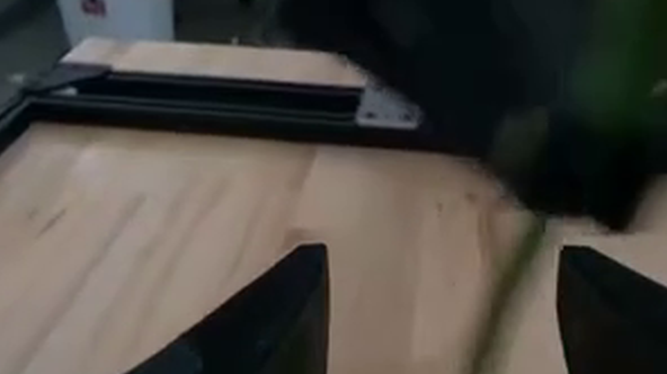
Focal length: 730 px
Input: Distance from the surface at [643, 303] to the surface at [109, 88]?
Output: 0.641 m
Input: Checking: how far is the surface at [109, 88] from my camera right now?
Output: 0.670 m
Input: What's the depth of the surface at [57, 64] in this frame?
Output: 0.704 m
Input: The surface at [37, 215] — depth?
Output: 0.537 m
